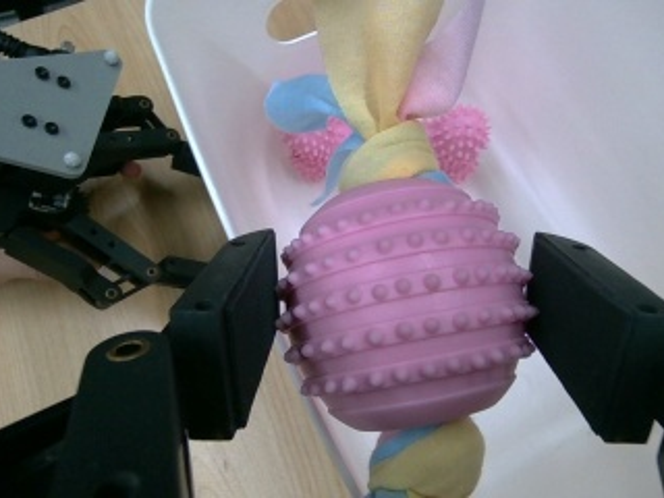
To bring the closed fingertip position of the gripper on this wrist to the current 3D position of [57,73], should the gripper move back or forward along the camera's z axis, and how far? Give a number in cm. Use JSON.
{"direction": "forward", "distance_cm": 7.2}

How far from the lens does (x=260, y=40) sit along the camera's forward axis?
0.722ft

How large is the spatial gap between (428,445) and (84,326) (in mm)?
265

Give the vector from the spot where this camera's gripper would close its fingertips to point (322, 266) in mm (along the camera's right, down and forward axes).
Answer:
(-19, -3, -32)

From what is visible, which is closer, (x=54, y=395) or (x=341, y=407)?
(x=341, y=407)

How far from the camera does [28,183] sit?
0.691 feet

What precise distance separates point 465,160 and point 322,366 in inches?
7.68

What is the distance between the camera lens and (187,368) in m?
0.071

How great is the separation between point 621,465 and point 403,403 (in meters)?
0.187

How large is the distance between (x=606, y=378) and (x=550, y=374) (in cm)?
19.9

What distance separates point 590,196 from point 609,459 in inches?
5.30

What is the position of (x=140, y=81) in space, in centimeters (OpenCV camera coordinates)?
(-13.8, -12.1, 33.6)

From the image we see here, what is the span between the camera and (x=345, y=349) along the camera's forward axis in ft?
0.242

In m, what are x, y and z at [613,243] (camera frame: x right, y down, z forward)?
(0.155, -0.003, 0.236)

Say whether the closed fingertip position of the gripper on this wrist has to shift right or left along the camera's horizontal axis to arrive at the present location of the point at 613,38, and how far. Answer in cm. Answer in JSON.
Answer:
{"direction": "right", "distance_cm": 10.5}

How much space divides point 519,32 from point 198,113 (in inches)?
6.98

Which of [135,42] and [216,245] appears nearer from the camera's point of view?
[216,245]

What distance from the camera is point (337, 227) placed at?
0.264 ft

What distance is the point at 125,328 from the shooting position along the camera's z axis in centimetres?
27.8

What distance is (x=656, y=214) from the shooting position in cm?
20.3

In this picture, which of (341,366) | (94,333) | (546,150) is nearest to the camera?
(341,366)

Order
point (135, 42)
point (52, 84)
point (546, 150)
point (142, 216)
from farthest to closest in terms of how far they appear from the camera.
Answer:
1. point (135, 42)
2. point (142, 216)
3. point (546, 150)
4. point (52, 84)

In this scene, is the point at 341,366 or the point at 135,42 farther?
the point at 135,42

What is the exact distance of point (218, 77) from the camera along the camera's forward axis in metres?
0.211

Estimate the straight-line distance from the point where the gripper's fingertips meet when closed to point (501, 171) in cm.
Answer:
20.2

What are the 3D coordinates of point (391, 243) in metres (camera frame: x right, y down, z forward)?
(0.010, -0.001, 0.075)

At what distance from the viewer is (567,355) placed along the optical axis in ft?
0.260
